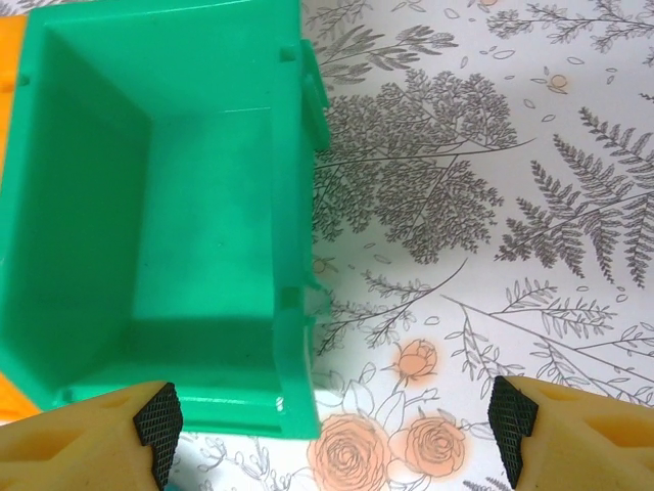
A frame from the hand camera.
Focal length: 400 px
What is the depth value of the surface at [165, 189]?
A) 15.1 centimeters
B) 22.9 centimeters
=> B)
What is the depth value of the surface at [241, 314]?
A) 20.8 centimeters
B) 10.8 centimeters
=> A)
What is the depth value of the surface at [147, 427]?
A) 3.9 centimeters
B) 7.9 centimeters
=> B)
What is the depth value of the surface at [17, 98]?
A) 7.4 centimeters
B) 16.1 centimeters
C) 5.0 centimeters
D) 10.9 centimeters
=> B)
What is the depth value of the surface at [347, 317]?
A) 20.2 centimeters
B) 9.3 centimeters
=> A)
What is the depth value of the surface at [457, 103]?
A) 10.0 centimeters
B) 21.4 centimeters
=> B)
